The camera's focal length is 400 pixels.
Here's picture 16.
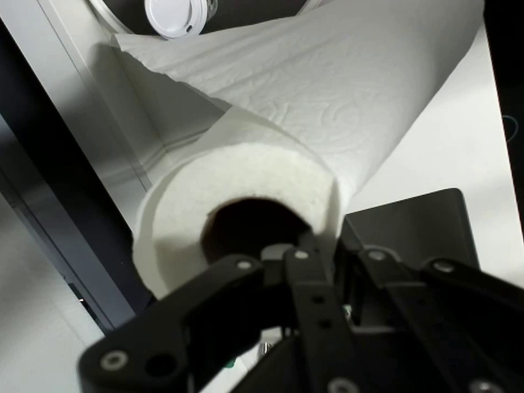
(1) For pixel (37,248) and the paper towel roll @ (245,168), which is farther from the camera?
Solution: pixel (37,248)
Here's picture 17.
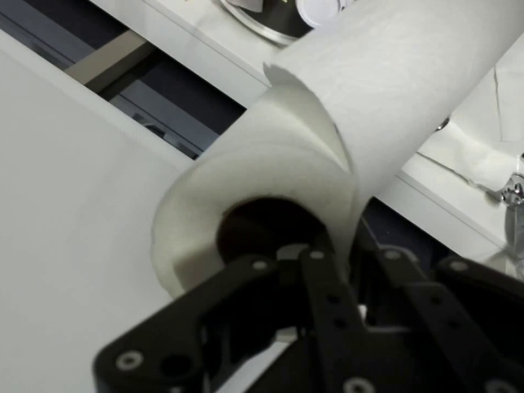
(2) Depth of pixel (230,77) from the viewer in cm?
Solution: 87.4cm
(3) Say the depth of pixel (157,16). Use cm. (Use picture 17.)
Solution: 85.8cm
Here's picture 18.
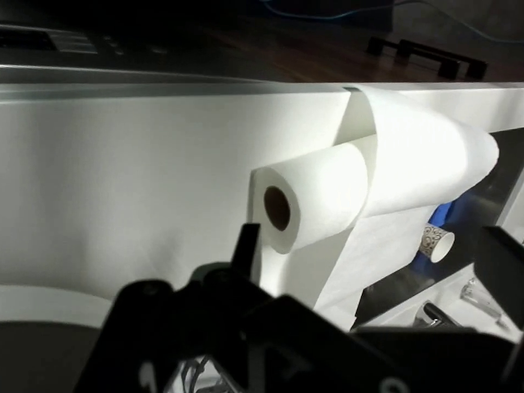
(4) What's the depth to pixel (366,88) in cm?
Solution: 43.6cm
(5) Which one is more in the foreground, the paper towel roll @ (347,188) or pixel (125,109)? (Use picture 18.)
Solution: pixel (125,109)
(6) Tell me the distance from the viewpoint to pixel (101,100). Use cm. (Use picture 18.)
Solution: 29.7cm
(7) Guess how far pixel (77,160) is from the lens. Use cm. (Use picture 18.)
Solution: 30.8cm
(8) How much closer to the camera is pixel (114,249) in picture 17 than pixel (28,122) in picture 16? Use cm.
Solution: 17.7cm
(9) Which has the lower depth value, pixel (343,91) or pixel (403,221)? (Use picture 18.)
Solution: pixel (343,91)
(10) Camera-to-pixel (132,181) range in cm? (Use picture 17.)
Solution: 66.8cm
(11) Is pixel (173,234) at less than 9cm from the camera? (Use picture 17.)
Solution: nope
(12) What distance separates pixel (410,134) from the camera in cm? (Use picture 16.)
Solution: 72.7cm
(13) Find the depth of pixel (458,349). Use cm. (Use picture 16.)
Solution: 8.1cm
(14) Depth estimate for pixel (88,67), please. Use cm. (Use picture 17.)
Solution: 89.5cm
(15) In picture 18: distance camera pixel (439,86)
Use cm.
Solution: 54.2cm
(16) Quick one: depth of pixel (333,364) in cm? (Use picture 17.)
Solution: 7.4cm
